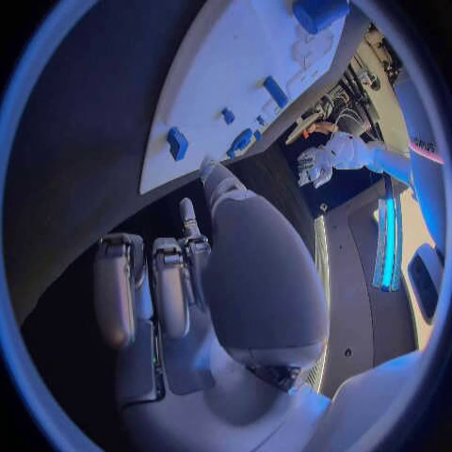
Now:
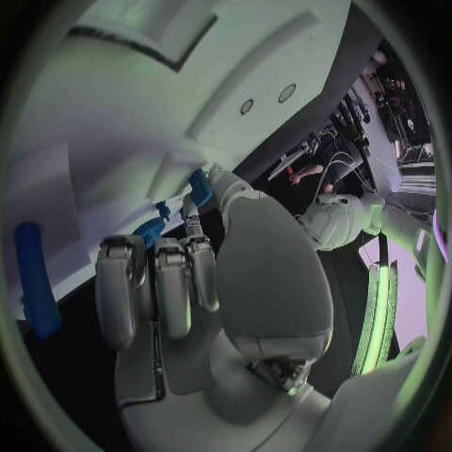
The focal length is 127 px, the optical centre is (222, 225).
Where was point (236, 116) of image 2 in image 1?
[299, 81]
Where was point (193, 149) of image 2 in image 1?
[284, 91]
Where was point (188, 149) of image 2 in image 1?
[283, 90]
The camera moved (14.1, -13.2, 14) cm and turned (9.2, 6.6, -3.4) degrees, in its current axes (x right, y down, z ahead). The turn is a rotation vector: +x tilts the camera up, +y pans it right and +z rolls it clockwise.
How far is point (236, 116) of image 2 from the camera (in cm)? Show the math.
Same point in image 1: (299, 81)
Lens distortion: too large to triangulate
Depth: about 8.7 cm
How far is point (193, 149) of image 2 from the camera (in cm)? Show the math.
Same point in image 1: (284, 91)
Lens distortion: too large to triangulate
Depth: about 9.8 cm
